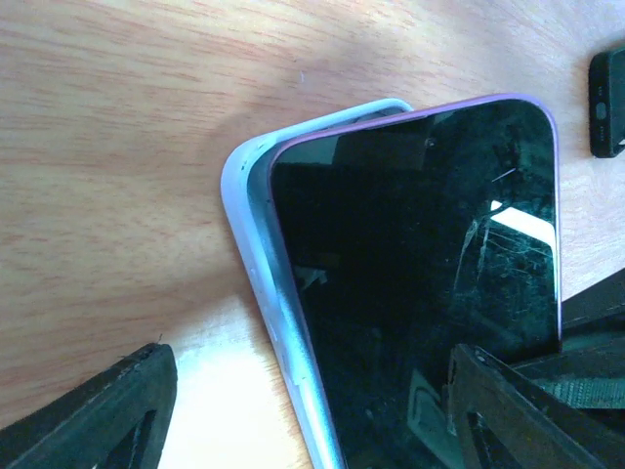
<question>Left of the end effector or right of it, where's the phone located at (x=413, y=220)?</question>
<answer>I'd say right.</answer>
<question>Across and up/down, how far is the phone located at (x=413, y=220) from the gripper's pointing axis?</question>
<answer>It's 2.5 cm to the right and 3.3 cm up in the gripper's frame.</answer>
